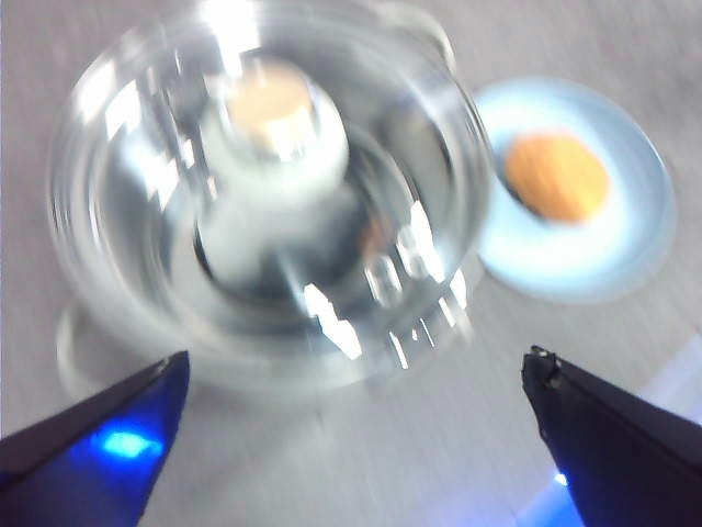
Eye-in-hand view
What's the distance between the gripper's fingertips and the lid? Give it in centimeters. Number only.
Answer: 14.5
